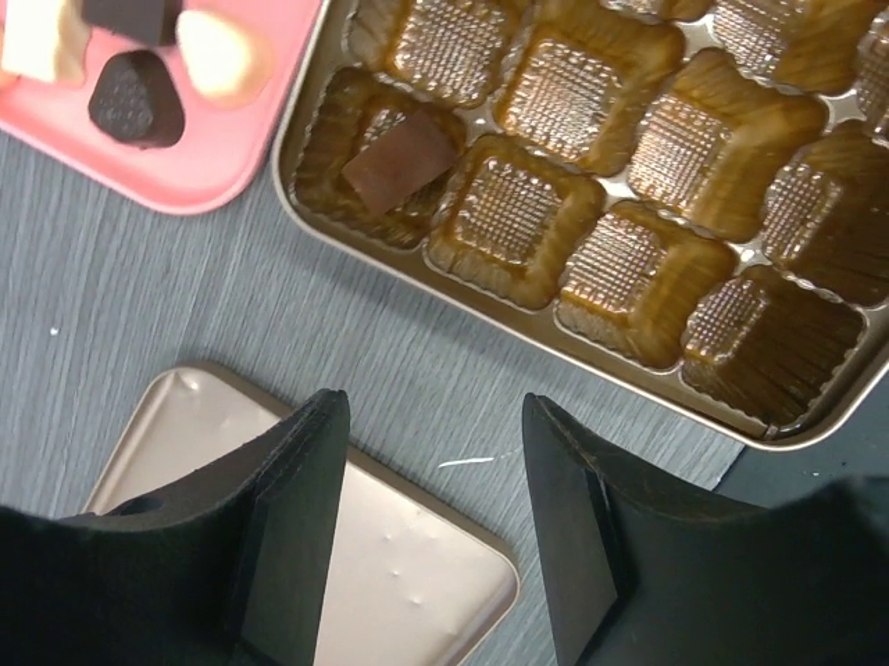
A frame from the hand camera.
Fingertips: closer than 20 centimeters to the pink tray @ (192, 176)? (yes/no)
Yes.
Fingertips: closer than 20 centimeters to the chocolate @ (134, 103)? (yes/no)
Yes.
